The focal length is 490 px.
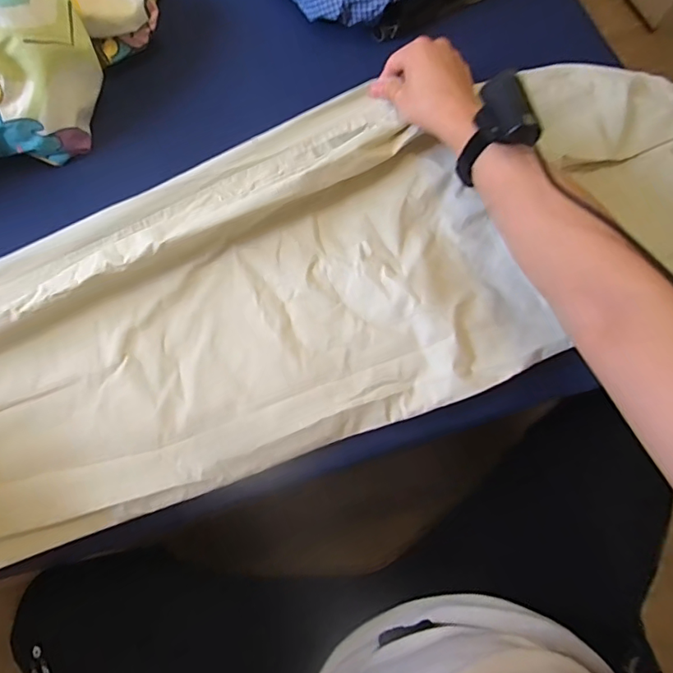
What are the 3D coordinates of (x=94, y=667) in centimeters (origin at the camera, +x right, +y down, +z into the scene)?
(-28.3, 38.2, 56.9)

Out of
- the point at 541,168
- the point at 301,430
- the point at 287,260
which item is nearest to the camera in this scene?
the point at 541,168

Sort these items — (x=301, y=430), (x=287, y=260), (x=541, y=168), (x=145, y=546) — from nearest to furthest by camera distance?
(x=541, y=168) < (x=301, y=430) < (x=287, y=260) < (x=145, y=546)

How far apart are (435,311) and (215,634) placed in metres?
0.53

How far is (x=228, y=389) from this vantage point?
478 mm

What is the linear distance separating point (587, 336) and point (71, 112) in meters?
0.55

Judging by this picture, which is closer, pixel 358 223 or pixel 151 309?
pixel 151 309

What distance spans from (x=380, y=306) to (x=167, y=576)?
18.33 inches

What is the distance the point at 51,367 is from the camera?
1.513 feet

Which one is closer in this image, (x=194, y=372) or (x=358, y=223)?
(x=194, y=372)

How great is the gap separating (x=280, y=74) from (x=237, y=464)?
1.839ft

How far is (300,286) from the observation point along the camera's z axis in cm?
51.4

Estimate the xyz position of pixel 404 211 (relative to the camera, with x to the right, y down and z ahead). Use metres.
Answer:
(0.073, -0.142, 0.550)

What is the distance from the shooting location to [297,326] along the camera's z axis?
50.5 cm

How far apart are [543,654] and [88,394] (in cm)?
48.0

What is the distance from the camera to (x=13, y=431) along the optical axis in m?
0.44

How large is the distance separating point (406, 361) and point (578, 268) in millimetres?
176

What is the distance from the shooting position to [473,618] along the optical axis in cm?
54.1

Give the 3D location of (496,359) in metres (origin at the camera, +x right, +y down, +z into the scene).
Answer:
(0.154, 0.020, 0.506)

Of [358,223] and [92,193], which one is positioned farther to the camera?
[92,193]

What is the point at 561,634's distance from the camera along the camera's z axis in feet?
1.79

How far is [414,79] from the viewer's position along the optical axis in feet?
1.71

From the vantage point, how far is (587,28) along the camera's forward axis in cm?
72.7
